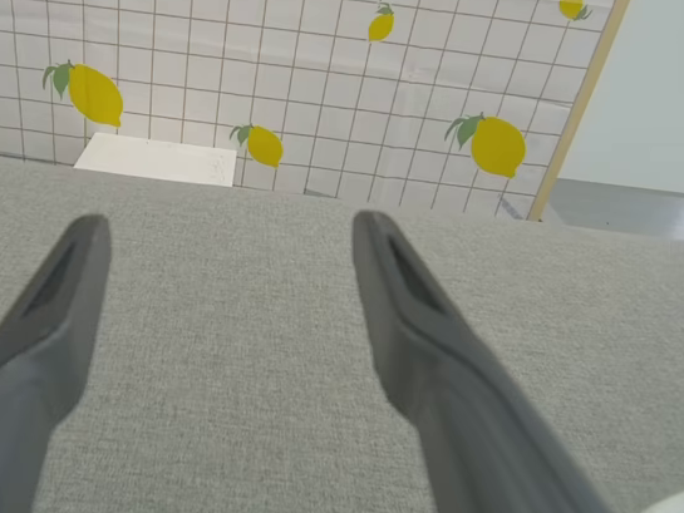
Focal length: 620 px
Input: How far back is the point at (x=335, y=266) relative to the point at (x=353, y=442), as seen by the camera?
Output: The depth offset of the point at (x=335, y=266) relative to the point at (x=353, y=442) is 93 millimeters.
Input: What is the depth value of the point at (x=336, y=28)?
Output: The distance from the camera to the point at (x=336, y=28) is 796 millimeters.
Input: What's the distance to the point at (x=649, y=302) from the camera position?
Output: The point at (x=649, y=302) sits 368 millimeters from the camera.
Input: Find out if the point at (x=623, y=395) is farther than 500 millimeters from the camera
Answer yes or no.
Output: no
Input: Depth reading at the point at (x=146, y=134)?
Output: The z-distance from the camera to the point at (x=146, y=134) is 857 millimeters.
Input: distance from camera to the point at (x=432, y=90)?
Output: Measured from the camera, the point at (x=432, y=90) is 864 millimeters away.
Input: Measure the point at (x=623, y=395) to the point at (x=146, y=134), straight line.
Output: The vector from the point at (x=623, y=395) to the point at (x=146, y=134) has a length of 731 millimeters.
